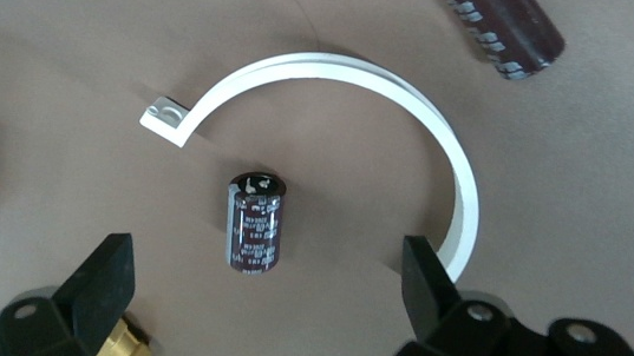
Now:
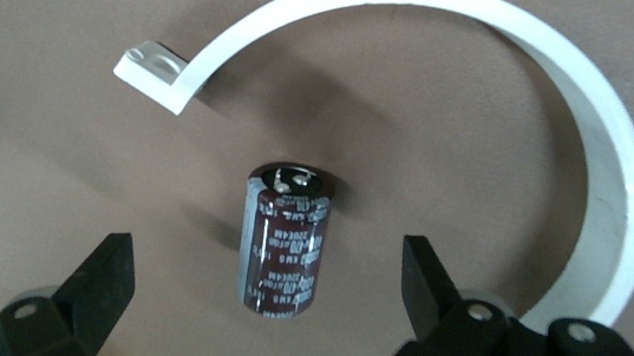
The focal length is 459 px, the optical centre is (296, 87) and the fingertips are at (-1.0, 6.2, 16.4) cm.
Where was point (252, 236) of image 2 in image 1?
[232, 221]
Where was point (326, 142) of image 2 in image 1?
[280, 157]
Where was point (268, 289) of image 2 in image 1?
[244, 255]
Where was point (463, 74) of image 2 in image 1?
[365, 117]
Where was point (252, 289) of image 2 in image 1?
[235, 255]
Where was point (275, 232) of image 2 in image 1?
[246, 219]
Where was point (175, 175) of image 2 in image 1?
[182, 183]
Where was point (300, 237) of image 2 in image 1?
[262, 221]
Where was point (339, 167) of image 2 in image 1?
[290, 173]
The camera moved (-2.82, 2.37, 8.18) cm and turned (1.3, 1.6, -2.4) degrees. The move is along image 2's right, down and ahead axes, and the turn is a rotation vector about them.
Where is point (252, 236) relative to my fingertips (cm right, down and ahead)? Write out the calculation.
In image 1: (232, 221)
Lens distortion: small
Corrected for the turn = (232, 221) rotated by (-1.3, -1.6, 2.4) degrees = (213, 230)
Shift in x = 213 − 252 = -39 px
Pixels from centre = 213 − 296 = -83 px
Depth = (focal length × move right − pixels from centre × move ahead) ÷ shift = (459 × (-2.82) − (-83) × 8.18) ÷ (-39) = (-1294.38 − (-678.94)) ÷ (-39) = -615.44 ÷ (-39) = 15.8 cm
Right of the camera = (x − centre x) × depth ÷ focal length = (252 − 296) × 15.8 ÷ 459 = -1.5 cm
Down from the camera = (y − centre y) × depth ÷ focal length = (236 − 87) × 15.8 ÷ 459 = 5.1 cm
Offset = (right, down, depth) − fingertips = (-1.5, 5.1, 15.8) − (-1.0, 6.2, 16.4) = (-0.5, -1.1, -0.6) cm
Would the fingertips close on that exact spot? maybe
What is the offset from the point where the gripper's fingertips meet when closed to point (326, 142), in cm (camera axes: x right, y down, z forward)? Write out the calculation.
In image 1: (280, 157)
Lens distortion: small
Corrected for the turn = (280, 157) rotated by (-1.3, -1.6, 2.4) degrees = (264, 167)
Shift in x = 264 − 326 = -62 px
Pixels from centre = 264 − 296 = -32 px
Depth = (focal length × move right − pixels from centre × move ahead) ÷ shift = (459 × (-2.82) − (-32) × 8.18) ÷ (-62) = (-1294.38 − (-261.76)) ÷ (-62) = -1032.62 ÷ (-62) = 16.7 cm
Right of the camera = (x − centre x) × depth ÷ focal length = (326 − 296) × 16.7 ÷ 459 = 1.1 cm
Down from the camera = (y − centre y) × depth ÷ focal length = (142 − 87) × 16.7 ÷ 459 = 2.0 cm
Offset = (right, down, depth) − fingertips = (1.1, 2.0, 16.7) − (-1.0, 6.2, 16.4) = (2.1, -4.2, 0.3) cm
Would the fingertips close on that exact spot? no
